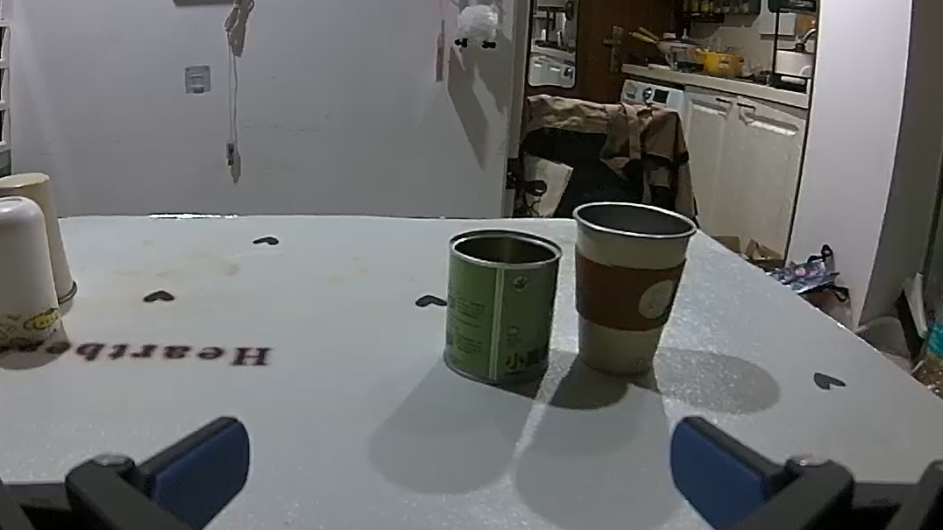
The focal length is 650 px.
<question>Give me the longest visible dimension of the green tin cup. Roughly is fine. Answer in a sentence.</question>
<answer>Measured end to end, the green tin cup is approximately 10 cm.</answer>
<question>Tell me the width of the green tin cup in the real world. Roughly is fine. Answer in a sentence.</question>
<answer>The green tin cup has a width of 7 cm.</answer>
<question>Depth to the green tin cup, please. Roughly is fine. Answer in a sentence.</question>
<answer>The depth of the green tin cup is 39 cm.</answer>
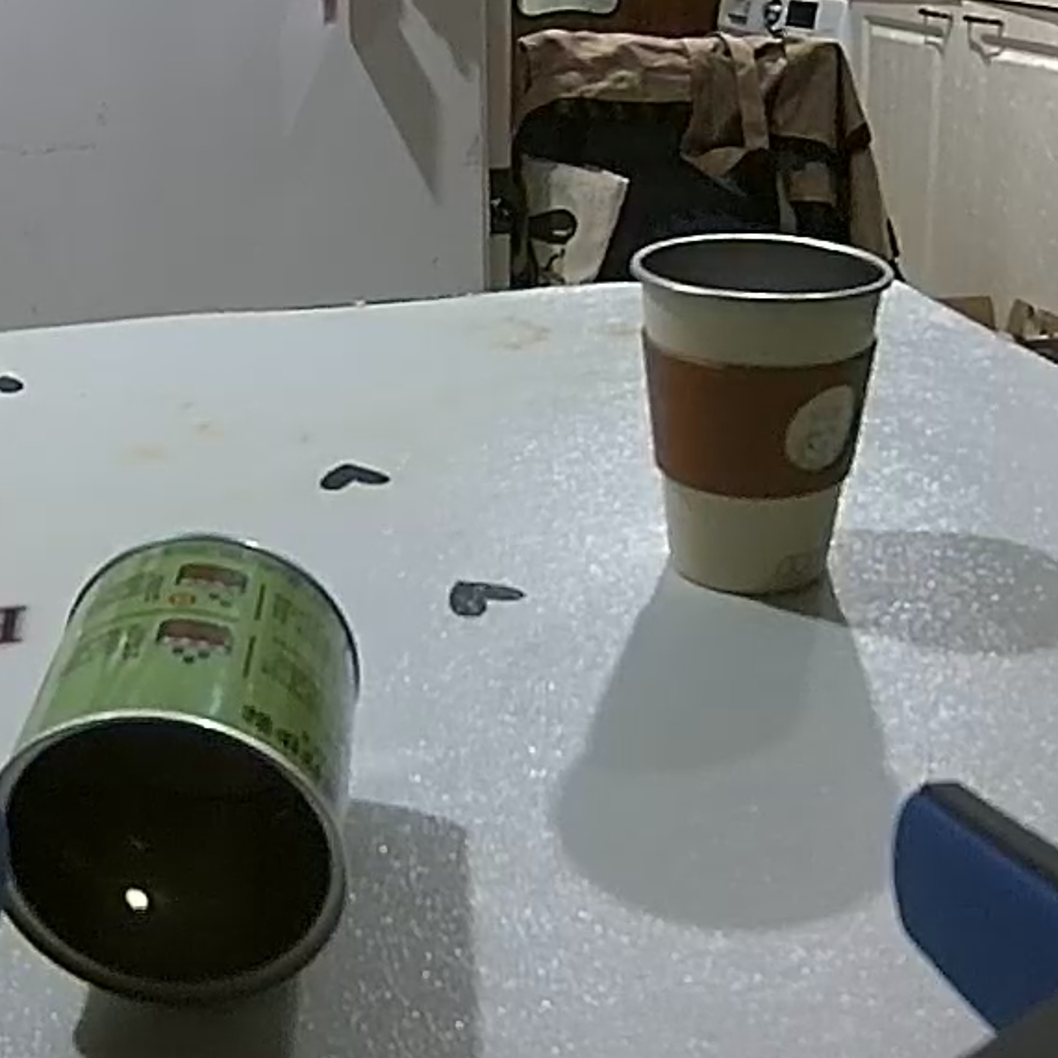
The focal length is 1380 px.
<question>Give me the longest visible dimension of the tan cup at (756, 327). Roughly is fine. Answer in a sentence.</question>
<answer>Measured end to end, the tan cup at (756, 327) is approximately 12 cm.</answer>
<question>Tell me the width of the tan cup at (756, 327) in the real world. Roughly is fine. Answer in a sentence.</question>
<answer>The tan cup at (756, 327) has a width of 7 cm.</answer>
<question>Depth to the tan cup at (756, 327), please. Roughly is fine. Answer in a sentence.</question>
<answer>The depth of the tan cup at (756, 327) is 40 cm.</answer>
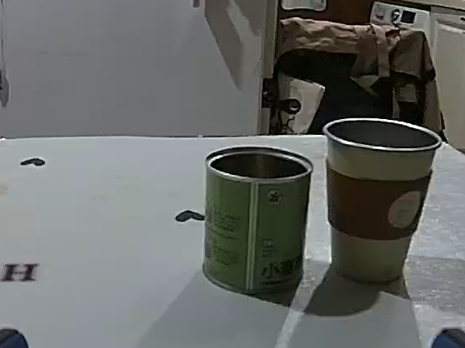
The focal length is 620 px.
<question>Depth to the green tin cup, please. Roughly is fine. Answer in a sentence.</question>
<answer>The depth of the green tin cup is 39 cm.</answer>
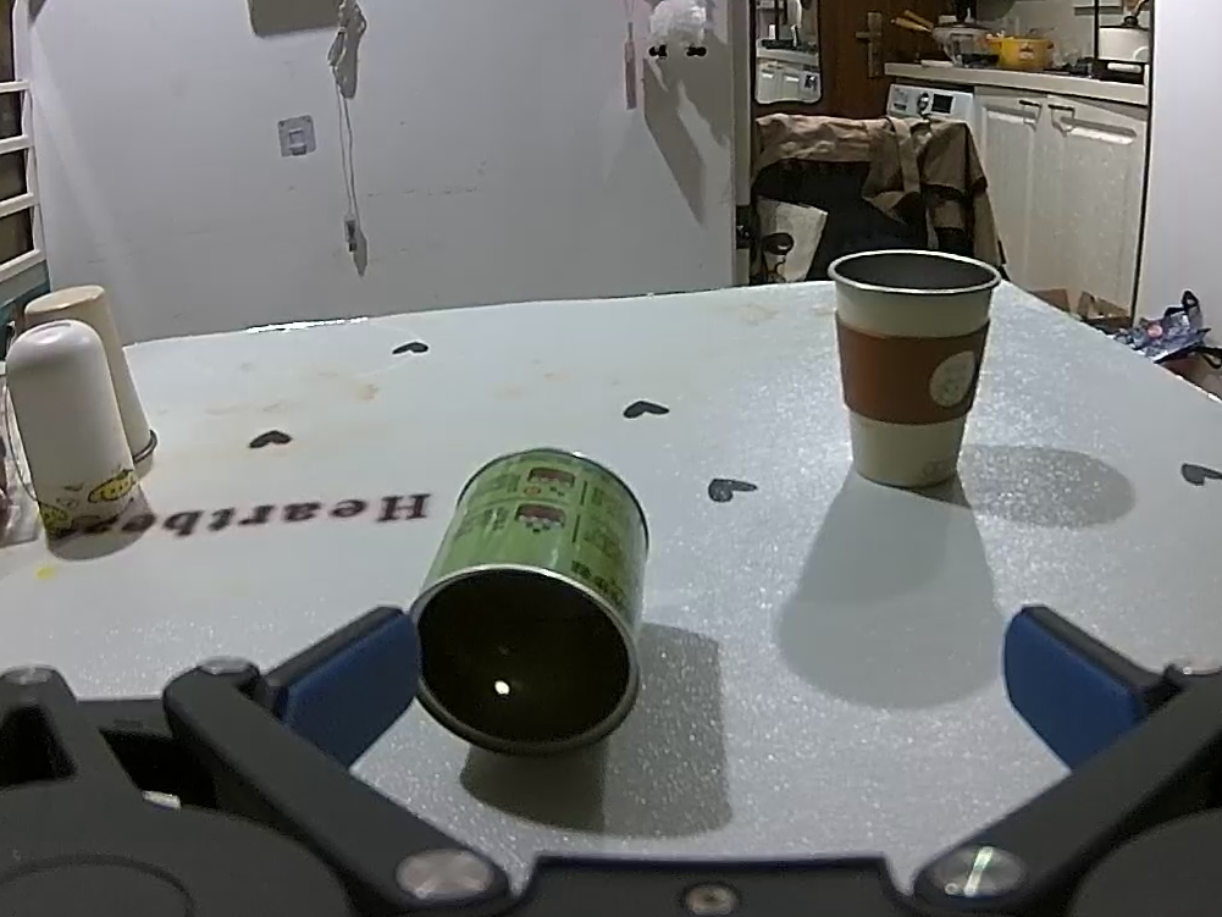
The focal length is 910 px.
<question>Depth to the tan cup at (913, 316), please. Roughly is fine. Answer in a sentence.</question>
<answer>The depth of the tan cup at (913, 316) is 40 cm.</answer>
